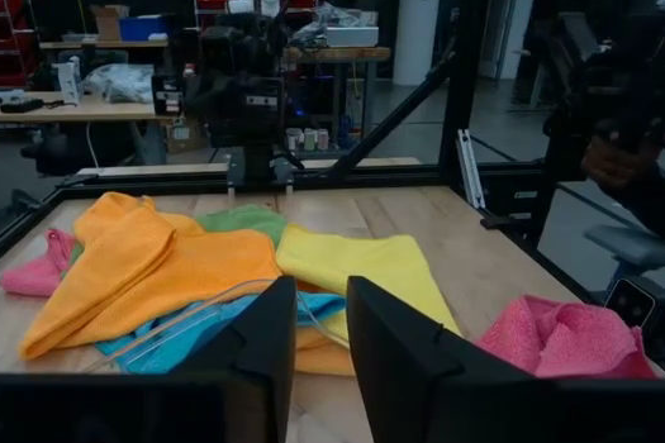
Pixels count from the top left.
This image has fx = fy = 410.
For the yellow towel at (386, 257) versus the pink towel at (564, 339) in the camera frame, the vertical direction is up.
The side of the image the orange towel at (153, 266) must move toward to reach the pink towel at (564, 339) is the right.
Horizontal side of the fingertips where the yellow towel at (386, 257) appears: right
the yellow towel at (386, 257) is the destination; in depth from the camera, the pink towel at (564, 339) goes farther
